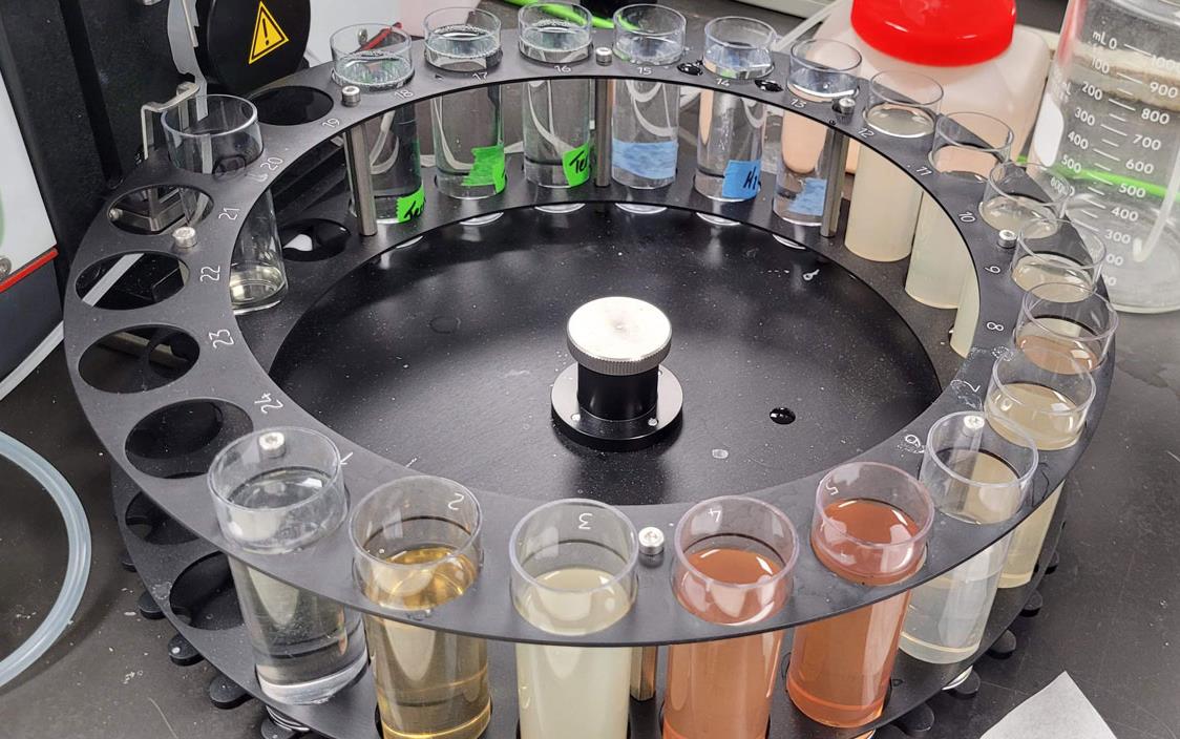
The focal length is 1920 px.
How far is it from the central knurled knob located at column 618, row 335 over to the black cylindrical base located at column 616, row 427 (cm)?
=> 3.8 cm
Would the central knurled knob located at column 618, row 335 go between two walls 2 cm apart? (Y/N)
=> N
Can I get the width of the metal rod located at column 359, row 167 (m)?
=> 0.008 m
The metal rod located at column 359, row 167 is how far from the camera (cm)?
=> 72.8 cm
